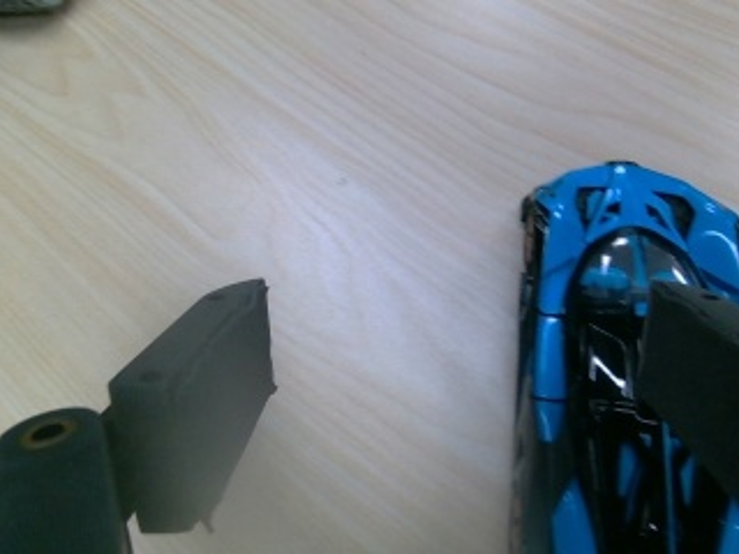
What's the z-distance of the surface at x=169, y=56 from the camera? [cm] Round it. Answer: approx. 24 cm
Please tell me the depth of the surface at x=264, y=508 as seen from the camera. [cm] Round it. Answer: approx. 16 cm
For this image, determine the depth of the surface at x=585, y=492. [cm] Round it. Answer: approx. 12 cm
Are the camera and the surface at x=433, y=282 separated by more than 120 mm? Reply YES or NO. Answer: YES
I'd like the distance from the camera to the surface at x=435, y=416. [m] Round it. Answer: approx. 0.16 m
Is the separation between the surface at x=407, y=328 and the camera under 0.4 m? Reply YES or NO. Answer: YES
